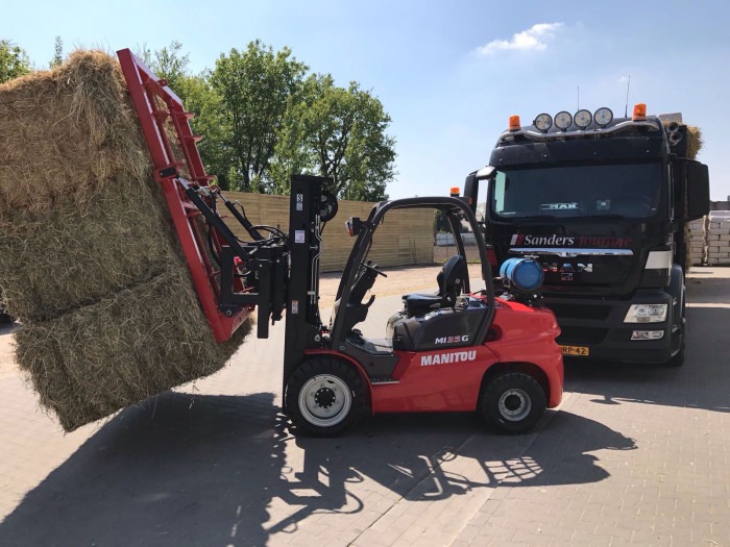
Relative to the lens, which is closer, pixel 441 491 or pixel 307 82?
pixel 441 491

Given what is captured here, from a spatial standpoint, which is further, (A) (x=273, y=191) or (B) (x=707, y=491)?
(A) (x=273, y=191)

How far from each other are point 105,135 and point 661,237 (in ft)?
19.1

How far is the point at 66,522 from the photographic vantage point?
11.8 ft

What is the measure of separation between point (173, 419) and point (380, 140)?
35.9 m

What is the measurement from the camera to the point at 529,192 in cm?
714

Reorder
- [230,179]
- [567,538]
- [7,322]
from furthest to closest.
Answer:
[230,179]
[7,322]
[567,538]

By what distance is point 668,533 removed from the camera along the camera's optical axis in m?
3.29

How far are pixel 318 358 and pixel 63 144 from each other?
2.62 metres

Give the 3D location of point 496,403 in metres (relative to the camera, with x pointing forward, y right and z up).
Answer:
(4.96, 1.18, -1.17)

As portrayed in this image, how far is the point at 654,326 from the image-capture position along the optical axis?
6.43 meters

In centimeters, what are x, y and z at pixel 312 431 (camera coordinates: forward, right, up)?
(490, -47, -140)

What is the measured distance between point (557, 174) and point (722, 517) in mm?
4468

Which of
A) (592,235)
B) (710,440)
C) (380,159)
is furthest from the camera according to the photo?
(380,159)

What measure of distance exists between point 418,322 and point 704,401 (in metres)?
3.42

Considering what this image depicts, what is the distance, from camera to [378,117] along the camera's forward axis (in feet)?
127

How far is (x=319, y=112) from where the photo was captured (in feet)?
116

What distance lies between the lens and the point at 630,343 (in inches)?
255

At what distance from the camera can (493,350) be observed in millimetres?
4977

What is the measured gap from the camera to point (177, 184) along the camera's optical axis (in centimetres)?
465

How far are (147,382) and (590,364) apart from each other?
6012mm

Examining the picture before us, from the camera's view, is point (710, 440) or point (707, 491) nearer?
point (707, 491)

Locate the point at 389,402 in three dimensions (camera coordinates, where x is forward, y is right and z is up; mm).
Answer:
(4926, 218, -1152)
